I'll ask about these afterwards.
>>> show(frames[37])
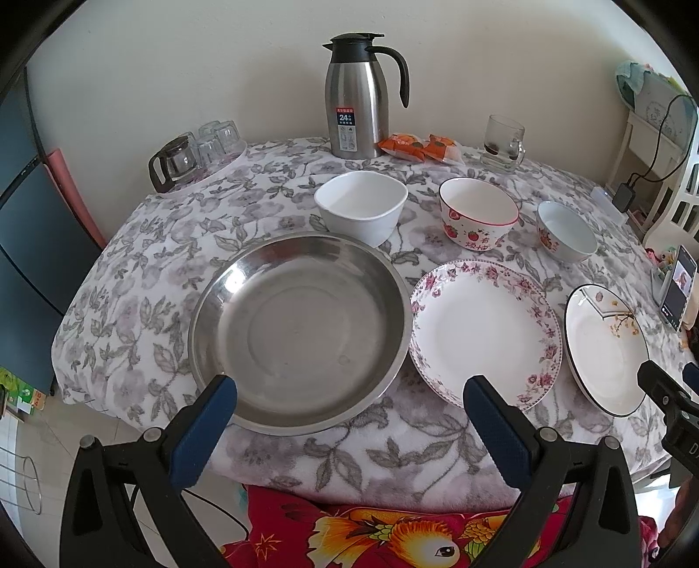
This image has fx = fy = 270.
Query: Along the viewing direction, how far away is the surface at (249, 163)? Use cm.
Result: ~54.6 cm
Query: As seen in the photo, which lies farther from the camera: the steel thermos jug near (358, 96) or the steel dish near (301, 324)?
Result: The steel thermos jug
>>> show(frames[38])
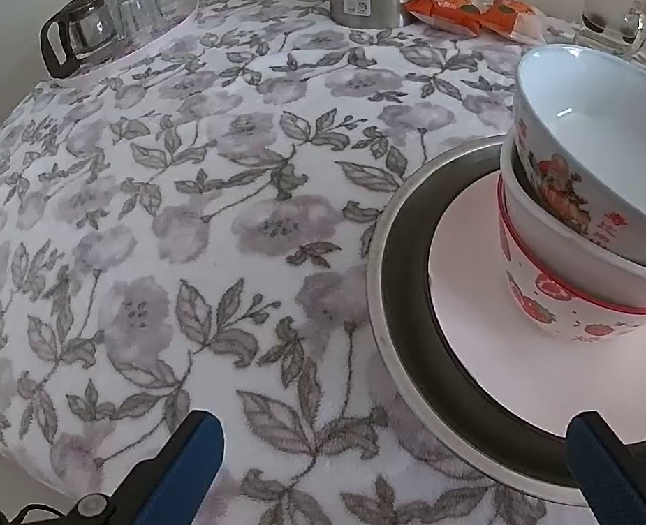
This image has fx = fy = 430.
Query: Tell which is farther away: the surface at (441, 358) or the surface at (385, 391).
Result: The surface at (385, 391)
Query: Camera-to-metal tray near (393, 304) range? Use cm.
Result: ~20.3 cm
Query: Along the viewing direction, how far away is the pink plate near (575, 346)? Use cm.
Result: ~17.8 cm
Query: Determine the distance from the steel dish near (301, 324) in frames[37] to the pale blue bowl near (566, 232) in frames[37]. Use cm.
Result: ~42.2 cm
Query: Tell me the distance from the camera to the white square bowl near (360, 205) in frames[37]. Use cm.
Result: ~38.2 cm
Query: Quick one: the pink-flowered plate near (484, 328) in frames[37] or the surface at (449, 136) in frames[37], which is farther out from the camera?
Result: The surface at (449, 136) in frames[37]
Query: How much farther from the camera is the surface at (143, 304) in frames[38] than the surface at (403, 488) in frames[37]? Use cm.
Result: 10.9 cm
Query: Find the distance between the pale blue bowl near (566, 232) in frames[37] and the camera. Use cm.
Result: ~31.4 cm
